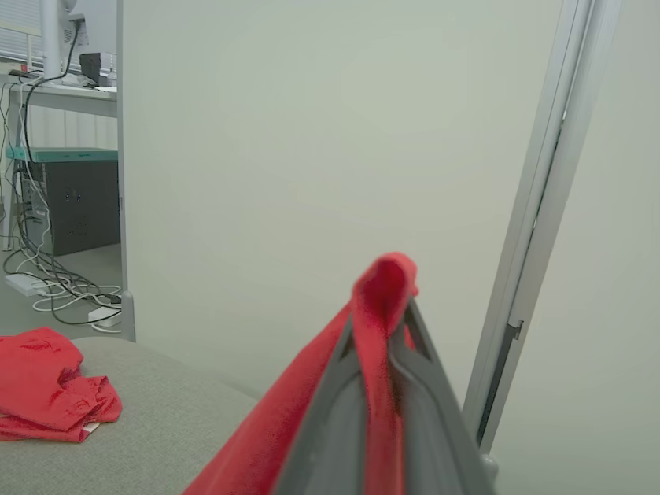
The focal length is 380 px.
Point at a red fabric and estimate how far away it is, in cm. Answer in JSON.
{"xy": [11, 376], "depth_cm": 43.2}
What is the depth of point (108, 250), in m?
1.984
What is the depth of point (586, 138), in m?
0.507
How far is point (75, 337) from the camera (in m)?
1.204
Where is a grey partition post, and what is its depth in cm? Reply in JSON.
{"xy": [539, 227], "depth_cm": 56.1}
